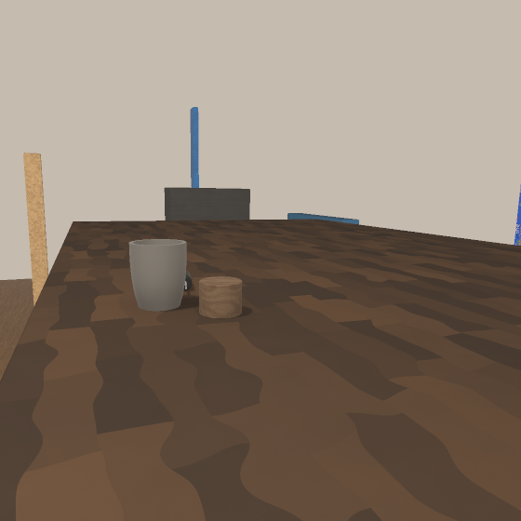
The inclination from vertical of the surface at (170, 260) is 1 degree.
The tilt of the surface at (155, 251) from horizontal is 90 degrees.
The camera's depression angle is 9 degrees.
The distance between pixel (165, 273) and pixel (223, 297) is 2.6 inches.
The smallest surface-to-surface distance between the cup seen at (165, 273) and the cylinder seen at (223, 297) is 0.9 inches.
